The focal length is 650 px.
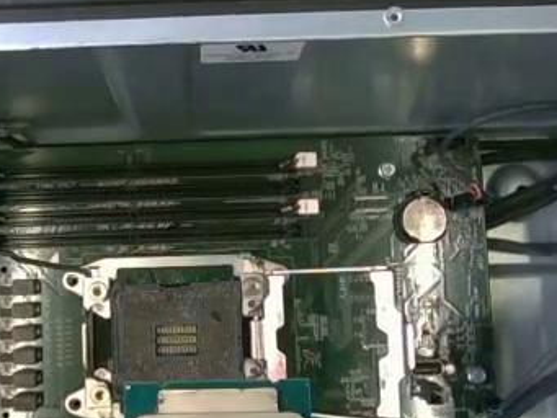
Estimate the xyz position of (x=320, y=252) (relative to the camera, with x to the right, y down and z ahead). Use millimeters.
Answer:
(18, 20, 303)

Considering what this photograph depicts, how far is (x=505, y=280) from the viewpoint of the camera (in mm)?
329

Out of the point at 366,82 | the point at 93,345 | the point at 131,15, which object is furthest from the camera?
the point at 93,345

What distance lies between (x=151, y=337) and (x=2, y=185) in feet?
0.321

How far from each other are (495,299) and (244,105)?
16.0 cm

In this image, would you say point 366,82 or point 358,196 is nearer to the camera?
point 366,82

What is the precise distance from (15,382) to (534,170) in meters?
0.265

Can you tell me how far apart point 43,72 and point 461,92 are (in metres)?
0.151

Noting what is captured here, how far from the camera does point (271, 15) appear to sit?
6.16 inches

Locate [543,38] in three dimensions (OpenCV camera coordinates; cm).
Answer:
(7.4, -4.9, 19.9)

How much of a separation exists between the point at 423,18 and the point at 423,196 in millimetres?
154

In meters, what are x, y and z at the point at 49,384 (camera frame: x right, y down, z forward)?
(-0.103, 0.080, 0.280)

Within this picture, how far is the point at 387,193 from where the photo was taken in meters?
0.310

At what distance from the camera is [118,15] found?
151mm

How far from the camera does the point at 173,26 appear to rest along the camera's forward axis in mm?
153

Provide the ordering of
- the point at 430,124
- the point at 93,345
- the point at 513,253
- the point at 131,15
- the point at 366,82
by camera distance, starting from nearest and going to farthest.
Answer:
the point at 131,15
the point at 366,82
the point at 93,345
the point at 430,124
the point at 513,253

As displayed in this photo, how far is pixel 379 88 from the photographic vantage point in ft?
0.796

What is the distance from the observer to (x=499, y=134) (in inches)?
12.94

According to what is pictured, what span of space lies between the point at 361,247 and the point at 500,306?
0.249 feet

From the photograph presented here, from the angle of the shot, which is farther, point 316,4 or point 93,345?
point 93,345

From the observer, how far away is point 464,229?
314 mm

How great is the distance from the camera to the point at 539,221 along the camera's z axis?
33.6cm

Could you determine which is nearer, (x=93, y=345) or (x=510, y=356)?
(x=93, y=345)
